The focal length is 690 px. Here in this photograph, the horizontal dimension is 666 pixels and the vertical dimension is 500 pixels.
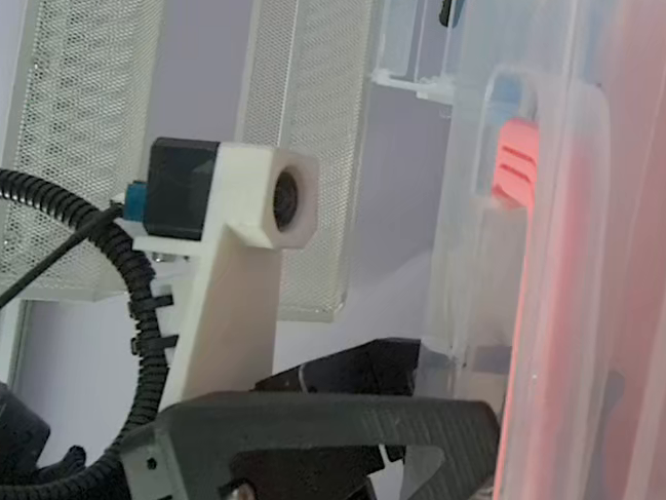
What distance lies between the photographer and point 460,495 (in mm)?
182

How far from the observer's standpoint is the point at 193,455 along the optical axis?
196 mm

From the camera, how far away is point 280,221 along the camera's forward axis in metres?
0.24

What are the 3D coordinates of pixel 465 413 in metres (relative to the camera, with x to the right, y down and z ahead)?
(0.036, 0.041, 0.185)

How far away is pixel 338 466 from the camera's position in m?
0.21

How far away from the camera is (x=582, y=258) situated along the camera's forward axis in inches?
4.26

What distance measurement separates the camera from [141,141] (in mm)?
672

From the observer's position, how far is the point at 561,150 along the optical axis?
0.358 ft

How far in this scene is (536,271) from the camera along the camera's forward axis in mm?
115

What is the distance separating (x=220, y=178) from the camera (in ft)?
0.78
